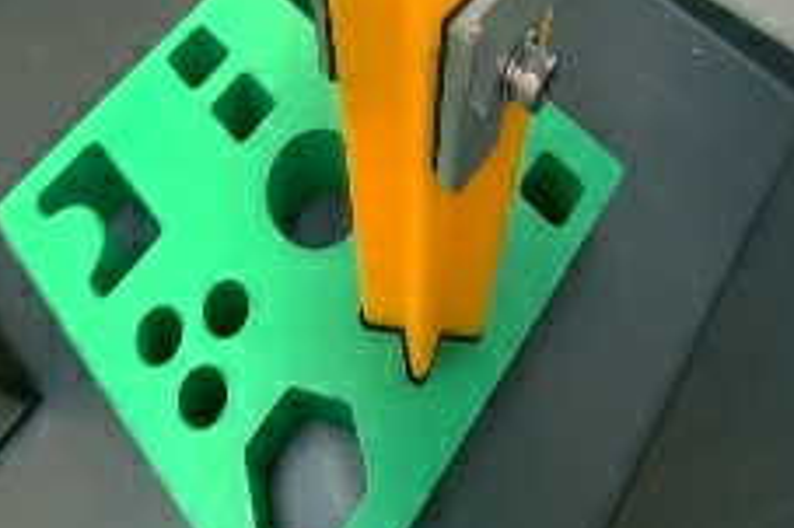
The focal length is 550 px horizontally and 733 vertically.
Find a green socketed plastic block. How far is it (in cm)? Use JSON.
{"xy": [169, 236], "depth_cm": 26.3}
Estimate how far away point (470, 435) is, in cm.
27.8
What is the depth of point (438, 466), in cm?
22.4
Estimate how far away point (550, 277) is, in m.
0.253
